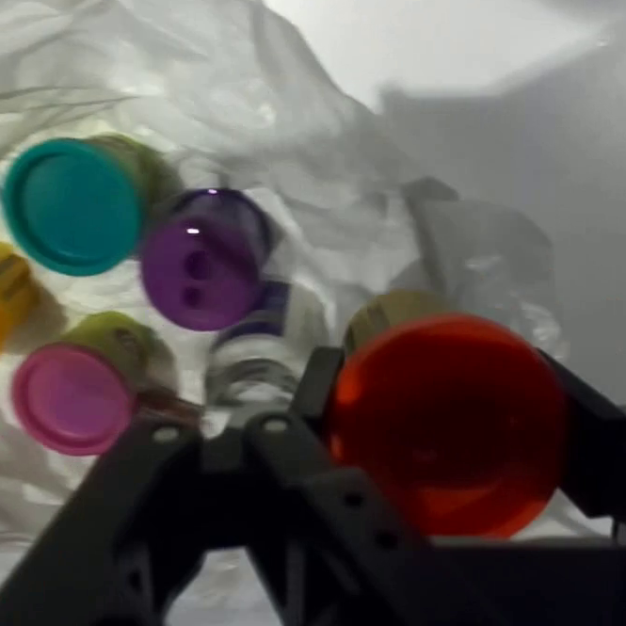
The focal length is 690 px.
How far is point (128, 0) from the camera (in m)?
0.238
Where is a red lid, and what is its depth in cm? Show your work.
Position in the image: (450, 427)
Endpoints: (367, 344), (547, 500)
Size in the image = √((547 − 367)² + (500 − 344)²) = 238 px
Actual size ≈ 5.3 cm
Depth = focal length × actual size ÷ size in the image = 690 × 5.3 ÷ 238 = 15.4 cm
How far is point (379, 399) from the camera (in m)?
0.150
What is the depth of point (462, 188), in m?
0.296
